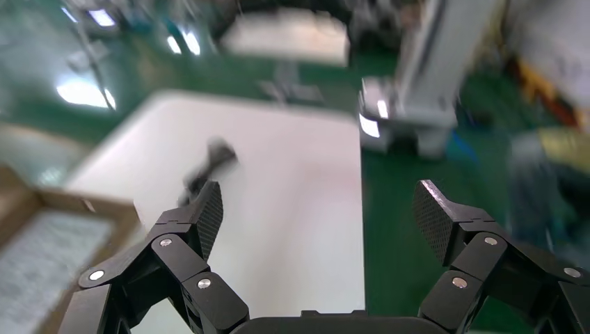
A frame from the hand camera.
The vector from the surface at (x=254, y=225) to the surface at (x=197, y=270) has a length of 16.2 inches.
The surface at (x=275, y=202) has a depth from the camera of 21.1 inches.
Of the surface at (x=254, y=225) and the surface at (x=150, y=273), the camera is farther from the surface at (x=254, y=225).
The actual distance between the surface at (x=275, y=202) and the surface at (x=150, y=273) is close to 17.2 inches.
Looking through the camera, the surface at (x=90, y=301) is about 3.2 inches away.
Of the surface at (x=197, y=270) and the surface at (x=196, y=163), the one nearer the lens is the surface at (x=197, y=270).
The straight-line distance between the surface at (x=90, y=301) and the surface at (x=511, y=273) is 5.1 inches.
